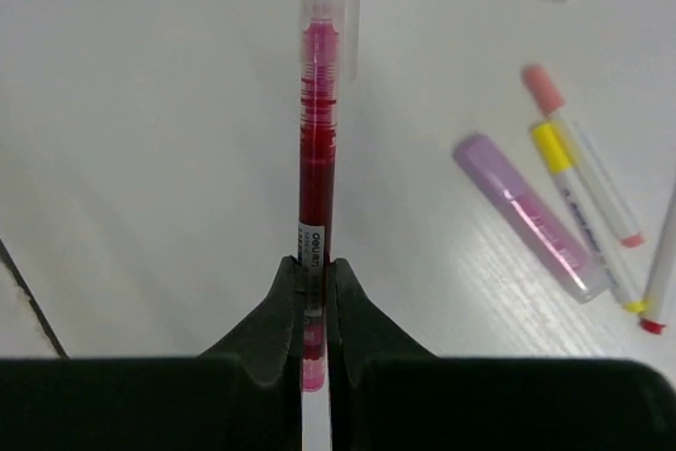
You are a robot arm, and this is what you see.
A horizontal line sweeps down the photo from the top edge. Which of the yellow-capped marker seen at (x=546, y=137) or the pink-capped marker seen at (x=624, y=225) does it touch first? the yellow-capped marker
If every pixel's y were replaced by height minus y, which side would the pink-capped marker seen at (x=624, y=225) land on, left or right? right
